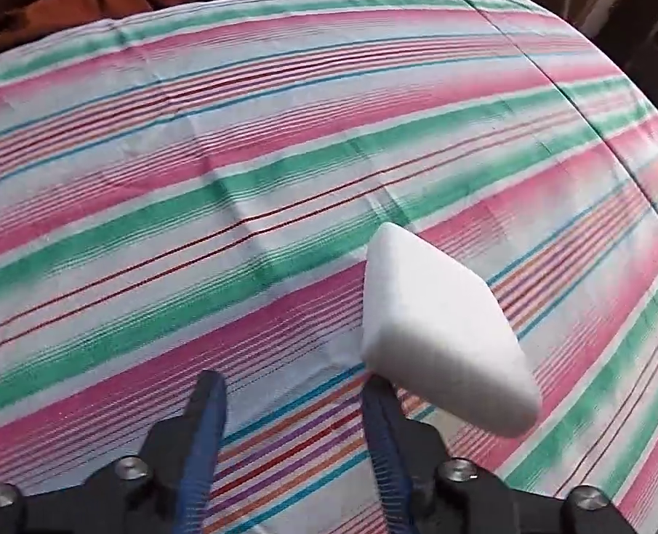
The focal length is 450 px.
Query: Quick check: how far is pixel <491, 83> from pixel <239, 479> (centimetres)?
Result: 32.9 centimetres
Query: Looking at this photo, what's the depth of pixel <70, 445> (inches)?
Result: 5.3 inches
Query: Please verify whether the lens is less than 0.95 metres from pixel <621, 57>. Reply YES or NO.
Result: NO
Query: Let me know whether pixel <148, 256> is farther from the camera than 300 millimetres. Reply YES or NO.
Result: NO
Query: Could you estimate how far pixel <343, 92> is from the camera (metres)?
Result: 0.263 metres
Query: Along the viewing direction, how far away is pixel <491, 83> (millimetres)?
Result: 323 millimetres
